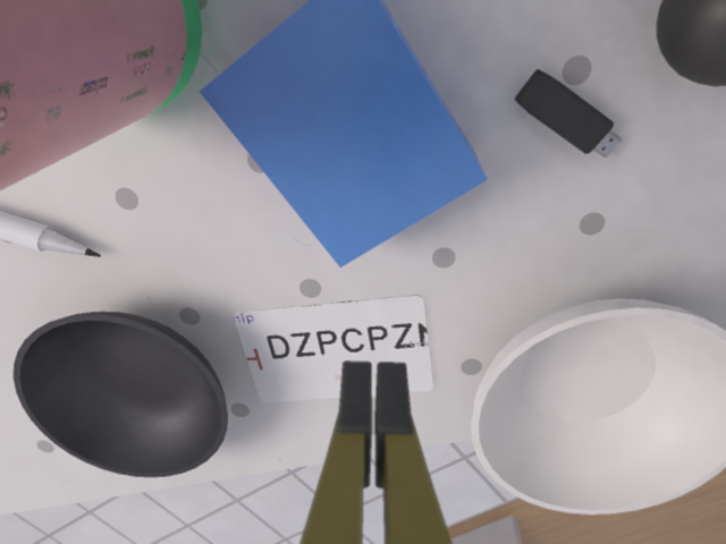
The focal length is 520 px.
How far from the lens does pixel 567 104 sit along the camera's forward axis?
0.578 feet

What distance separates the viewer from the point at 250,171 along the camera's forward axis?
0.203 metres

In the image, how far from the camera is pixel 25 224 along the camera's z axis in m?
0.212

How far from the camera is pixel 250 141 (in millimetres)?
166

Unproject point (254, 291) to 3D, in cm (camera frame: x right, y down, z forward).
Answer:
(-4.8, 0.9, 23.0)

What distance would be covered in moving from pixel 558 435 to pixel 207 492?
0.195m

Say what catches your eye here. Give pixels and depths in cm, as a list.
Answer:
- block (346, 125): 16.2 cm
- card (330, 337): 23.8 cm
- plug (567, 115): 17.8 cm
- bowl (605, 407): 24.3 cm

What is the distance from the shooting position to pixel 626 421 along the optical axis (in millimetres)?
243

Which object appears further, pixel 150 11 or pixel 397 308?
pixel 397 308

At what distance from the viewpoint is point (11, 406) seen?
274 mm

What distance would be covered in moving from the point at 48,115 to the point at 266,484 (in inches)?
9.44

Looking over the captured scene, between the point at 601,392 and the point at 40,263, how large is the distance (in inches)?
10.21

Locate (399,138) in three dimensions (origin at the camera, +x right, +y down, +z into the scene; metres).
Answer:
(0.012, -0.042, 0.163)

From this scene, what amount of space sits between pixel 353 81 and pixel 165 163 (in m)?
0.090

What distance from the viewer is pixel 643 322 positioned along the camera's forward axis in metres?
0.216

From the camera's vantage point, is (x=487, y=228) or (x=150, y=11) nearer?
(x=150, y=11)

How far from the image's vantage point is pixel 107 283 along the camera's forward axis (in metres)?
0.233
